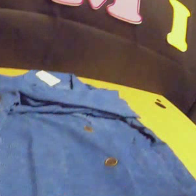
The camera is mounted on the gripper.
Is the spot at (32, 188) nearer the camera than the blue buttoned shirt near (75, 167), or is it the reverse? In the comparison between the spot at (32, 188) and the blue buttoned shirt near (75, 167), the closer to the camera is the spot at (32, 188).
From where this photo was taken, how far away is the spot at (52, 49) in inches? Along the camera's viewing axis, the spot at (52, 49) is 28.5 inches out.
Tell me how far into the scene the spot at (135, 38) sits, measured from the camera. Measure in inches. The spot at (135, 38) is at a depth of 32.0 inches.
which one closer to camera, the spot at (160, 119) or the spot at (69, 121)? Measured from the camera, the closer of the spot at (160, 119) and the spot at (69, 121) is the spot at (69, 121).
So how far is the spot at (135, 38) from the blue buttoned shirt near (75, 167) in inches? The direct distance between the spot at (135, 38) and the blue buttoned shirt near (75, 167) works out to 26.1 inches.
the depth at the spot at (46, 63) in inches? The spot at (46, 63) is at a depth of 29.1 inches.
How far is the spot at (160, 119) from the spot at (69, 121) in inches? The distance separating the spot at (160, 119) and the spot at (69, 121) is roughly 15.2 inches.
